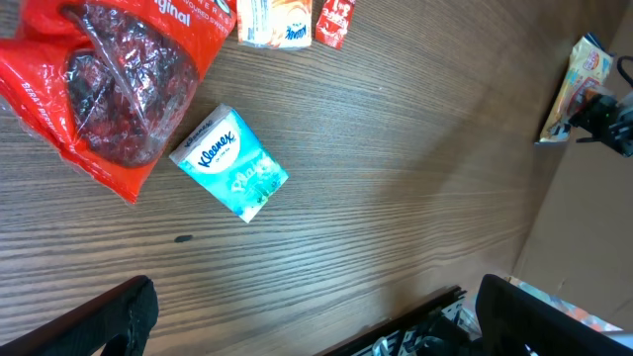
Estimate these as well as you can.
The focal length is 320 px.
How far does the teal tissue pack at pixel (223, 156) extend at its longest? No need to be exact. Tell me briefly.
72mm, roughly.
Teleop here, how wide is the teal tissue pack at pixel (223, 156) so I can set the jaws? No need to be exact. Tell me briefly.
49mm, roughly.
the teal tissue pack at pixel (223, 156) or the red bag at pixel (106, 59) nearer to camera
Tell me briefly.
The red bag, I think.
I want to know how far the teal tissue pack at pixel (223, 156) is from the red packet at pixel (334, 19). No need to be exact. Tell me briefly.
Best guess: 146mm.
